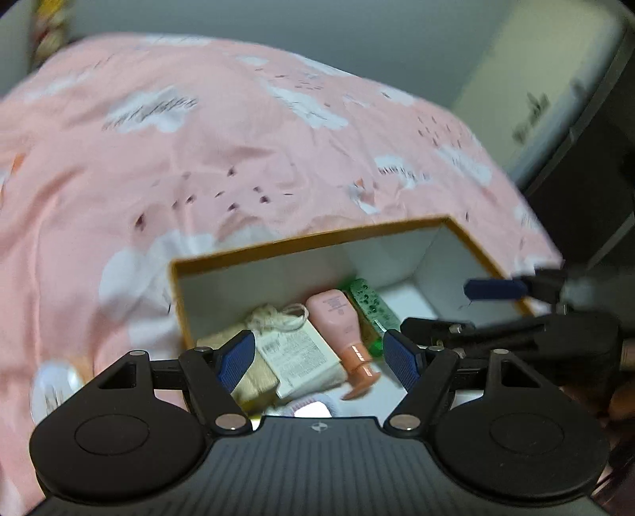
How much distance separates the camera from the surface at 526,184?

1.723 m

Which of these is closer to the viewer: the surface at 343,334 or the surface at 324,215?

the surface at 343,334

Depth reading at the surface at 425,378?

0.080 m

From the camera, how far is the surface at 74,359?

0.169 m

